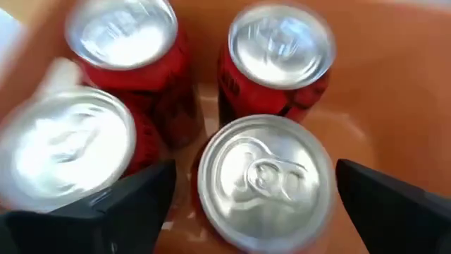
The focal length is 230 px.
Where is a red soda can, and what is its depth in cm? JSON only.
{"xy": [275, 62], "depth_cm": 11.8}
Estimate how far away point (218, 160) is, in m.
0.10
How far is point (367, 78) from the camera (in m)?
0.20
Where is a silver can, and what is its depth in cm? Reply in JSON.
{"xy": [266, 180], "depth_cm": 9.3}
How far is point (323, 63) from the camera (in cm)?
11.9
